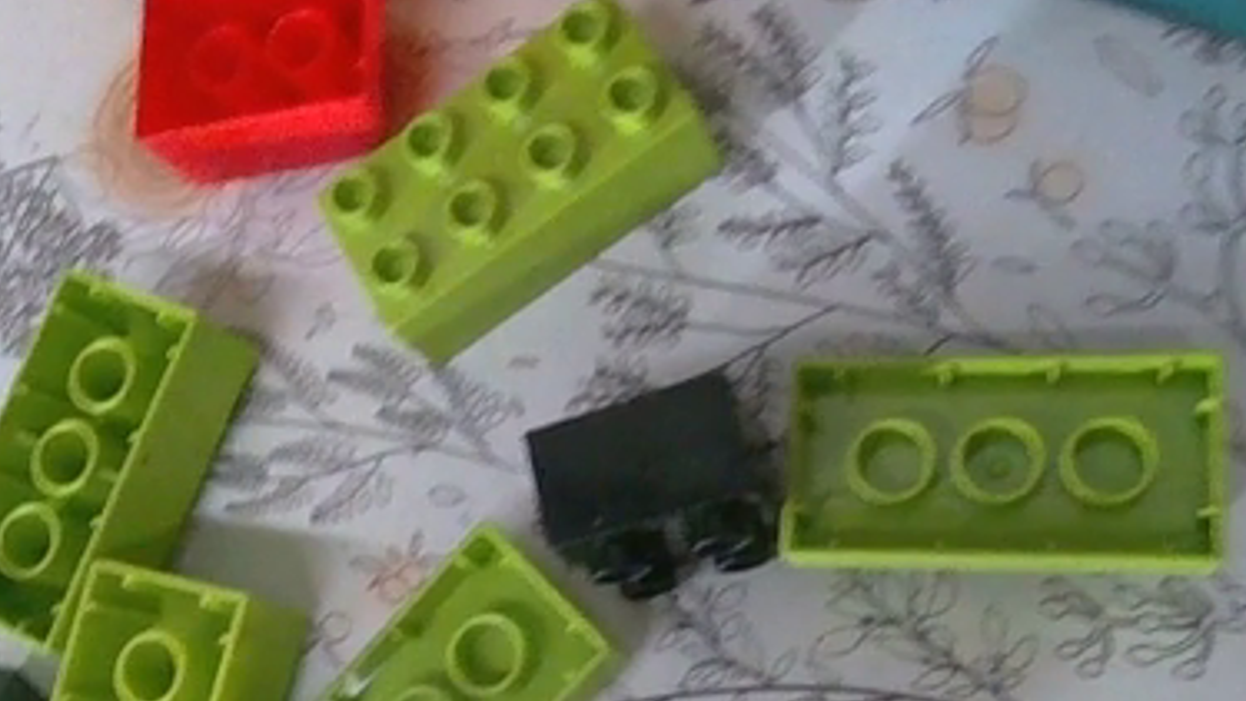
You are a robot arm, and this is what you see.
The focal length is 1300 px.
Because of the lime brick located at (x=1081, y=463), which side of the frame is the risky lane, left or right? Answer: Right
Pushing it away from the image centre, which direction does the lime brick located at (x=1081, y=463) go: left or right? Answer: Right
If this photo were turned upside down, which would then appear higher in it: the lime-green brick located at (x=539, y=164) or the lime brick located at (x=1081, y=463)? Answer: The lime brick
